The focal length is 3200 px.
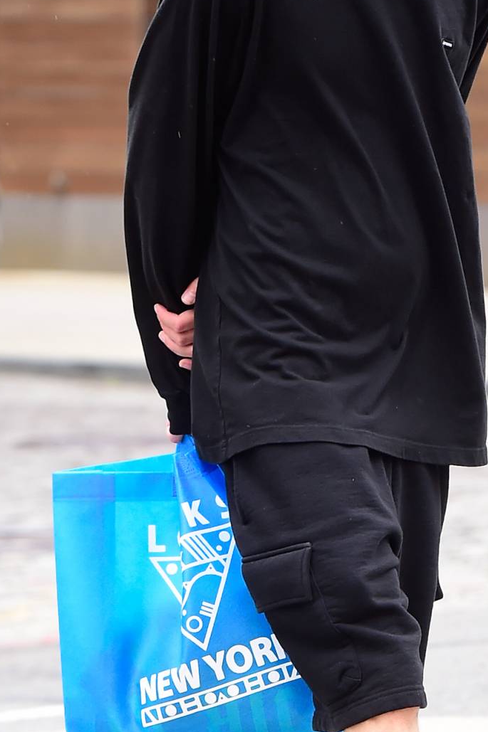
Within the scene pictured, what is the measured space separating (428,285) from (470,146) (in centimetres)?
21

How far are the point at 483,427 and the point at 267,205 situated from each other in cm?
47

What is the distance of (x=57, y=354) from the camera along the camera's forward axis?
18016 mm

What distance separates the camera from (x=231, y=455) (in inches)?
177

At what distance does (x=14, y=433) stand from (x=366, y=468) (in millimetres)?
10493

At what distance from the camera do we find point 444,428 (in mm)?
4600

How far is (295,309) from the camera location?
4484mm

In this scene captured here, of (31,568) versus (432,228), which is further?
(31,568)

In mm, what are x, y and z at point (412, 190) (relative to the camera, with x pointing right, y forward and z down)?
(241, 4576, -252)

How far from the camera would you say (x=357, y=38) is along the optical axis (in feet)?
14.8

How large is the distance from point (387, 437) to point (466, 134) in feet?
1.59

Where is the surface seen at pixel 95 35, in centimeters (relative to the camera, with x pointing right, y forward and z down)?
(-110, 2389, -247)

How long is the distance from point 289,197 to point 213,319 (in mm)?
215

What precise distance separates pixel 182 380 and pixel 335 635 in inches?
20.0

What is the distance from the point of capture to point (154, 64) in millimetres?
4556

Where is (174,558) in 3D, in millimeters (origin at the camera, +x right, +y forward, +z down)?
(-101, 4670, 280)

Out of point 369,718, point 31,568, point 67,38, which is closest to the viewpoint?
point 369,718

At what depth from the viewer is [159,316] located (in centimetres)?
467

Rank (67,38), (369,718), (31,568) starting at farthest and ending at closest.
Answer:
(67,38) → (31,568) → (369,718)

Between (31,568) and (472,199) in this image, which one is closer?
(472,199)

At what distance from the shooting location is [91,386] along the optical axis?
17.2 metres

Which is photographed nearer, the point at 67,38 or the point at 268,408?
the point at 268,408

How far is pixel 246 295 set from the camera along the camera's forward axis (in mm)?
4509
